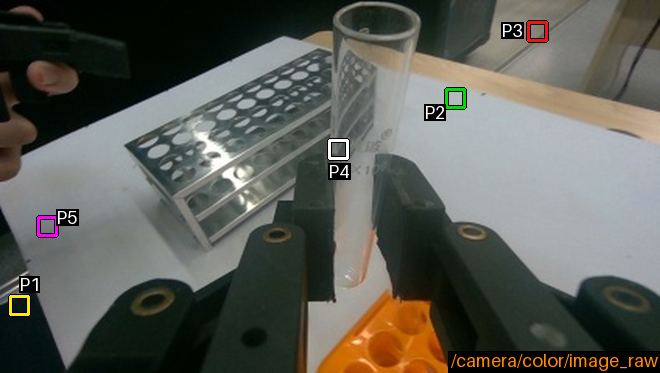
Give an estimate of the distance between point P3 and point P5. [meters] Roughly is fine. About 2.61 m
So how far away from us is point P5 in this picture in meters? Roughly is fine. About 0.34 m
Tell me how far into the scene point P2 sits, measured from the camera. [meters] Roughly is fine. About 0.43 m
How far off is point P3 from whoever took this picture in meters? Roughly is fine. About 2.12 m
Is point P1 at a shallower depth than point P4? No
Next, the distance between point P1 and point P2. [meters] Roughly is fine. About 0.54 m
